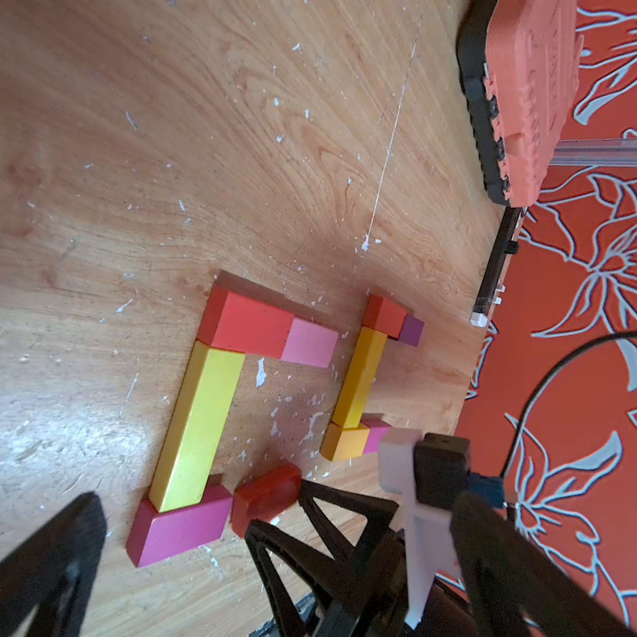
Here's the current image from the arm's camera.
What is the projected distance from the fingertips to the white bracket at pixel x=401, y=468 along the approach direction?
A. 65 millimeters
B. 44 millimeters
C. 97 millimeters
C
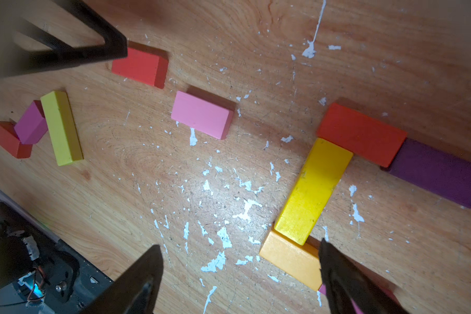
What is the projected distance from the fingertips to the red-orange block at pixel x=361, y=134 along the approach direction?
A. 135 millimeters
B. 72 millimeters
B
